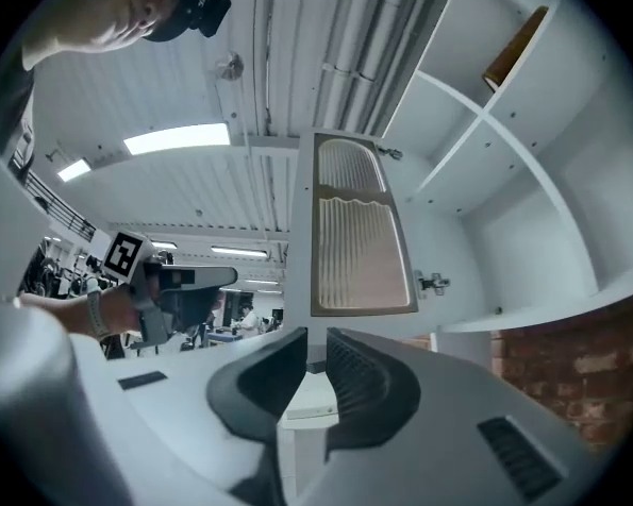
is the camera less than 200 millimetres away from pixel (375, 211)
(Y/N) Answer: N
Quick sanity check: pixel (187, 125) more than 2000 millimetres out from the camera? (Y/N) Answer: N
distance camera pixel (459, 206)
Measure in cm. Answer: 37.0 centimetres
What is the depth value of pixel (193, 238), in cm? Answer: 298.7 centimetres
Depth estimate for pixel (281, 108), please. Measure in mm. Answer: 1150 millimetres
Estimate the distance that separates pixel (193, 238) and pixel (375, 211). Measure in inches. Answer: 151.6 inches
